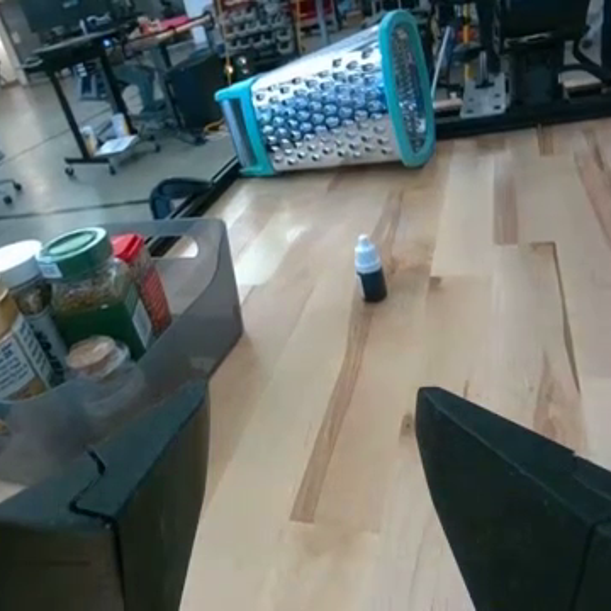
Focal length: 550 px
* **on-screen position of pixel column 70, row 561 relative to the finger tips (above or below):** below
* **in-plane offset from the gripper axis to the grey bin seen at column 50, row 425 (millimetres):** 115 to the left / 88 down
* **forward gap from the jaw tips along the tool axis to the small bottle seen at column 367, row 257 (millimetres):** 283
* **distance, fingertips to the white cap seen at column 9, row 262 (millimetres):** 279
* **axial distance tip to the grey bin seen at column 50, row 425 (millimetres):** 135
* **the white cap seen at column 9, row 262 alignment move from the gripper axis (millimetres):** 165 to the left / 30 down
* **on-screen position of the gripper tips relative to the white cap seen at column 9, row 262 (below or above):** below
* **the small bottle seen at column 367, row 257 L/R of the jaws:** right
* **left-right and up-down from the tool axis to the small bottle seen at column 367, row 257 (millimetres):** 61 to the right / 42 down
